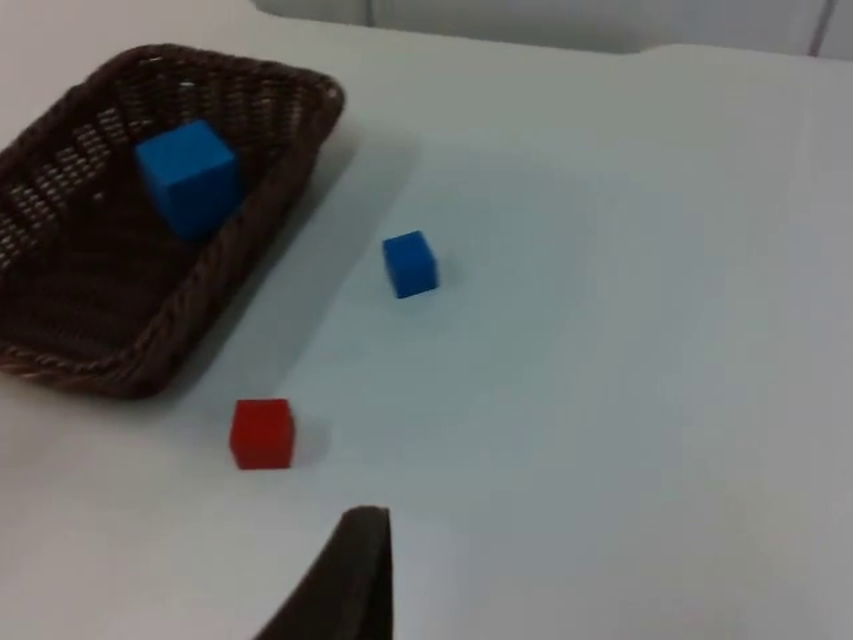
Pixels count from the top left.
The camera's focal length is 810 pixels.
<question>Estimate the small blue block at column 409, row 262's real width, not how big it looks in the image. Give it in centimetres. Digits only.</question>
<answer>3.2</answer>
<question>Which of these two is further from the camera: the basket at column 212, row 59, the large blue block at column 191, row 176?</question>
<answer>basket</answer>
<question>Camera distance of the small blue block at column 409, row 262, in centimetres? Digits only.</question>
<answer>52.2</answer>
<question>Based on this photo, what's the distance between the small blue block at column 409, row 262 and the large blue block at column 191, row 176, in centimetres? Digits only.</question>
<answer>15.3</answer>
